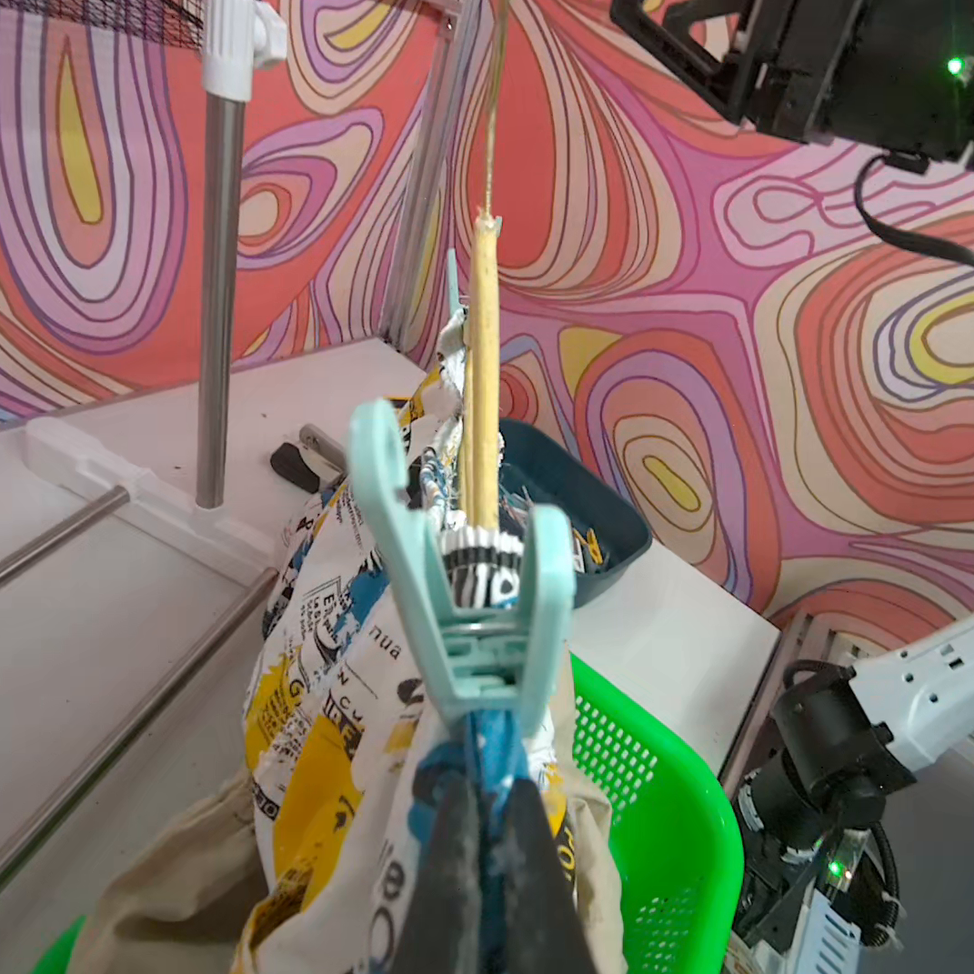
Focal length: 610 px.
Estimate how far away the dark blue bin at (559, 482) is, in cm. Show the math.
Real span: about 22.2 cm
Opposite edges: (521, 421), (618, 575)
Span in the image = sqrt((618 - 521)^2 + (575 - 421)^2) = 182 px
Distance from the camera = focal length * real span / span in the image = 610 * 22.2 / 182 = 74.4 cm
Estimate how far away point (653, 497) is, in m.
0.85
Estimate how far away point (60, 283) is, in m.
0.62
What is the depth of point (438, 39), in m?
0.81
